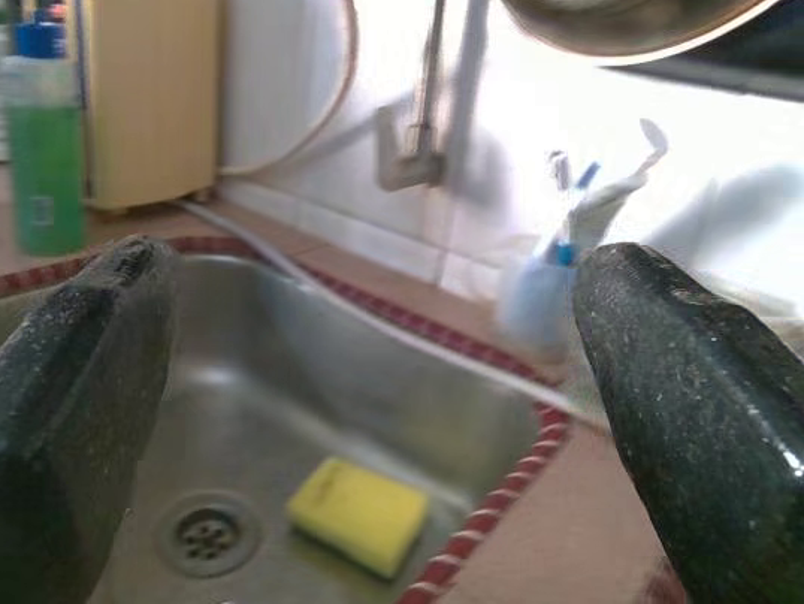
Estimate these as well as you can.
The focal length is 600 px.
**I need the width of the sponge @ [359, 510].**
10.0 cm.

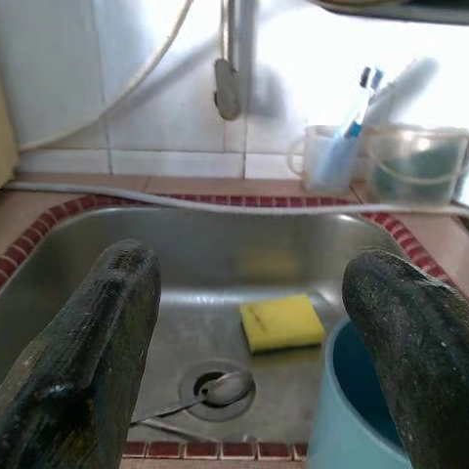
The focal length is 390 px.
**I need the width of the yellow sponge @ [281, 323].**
9.8 cm.

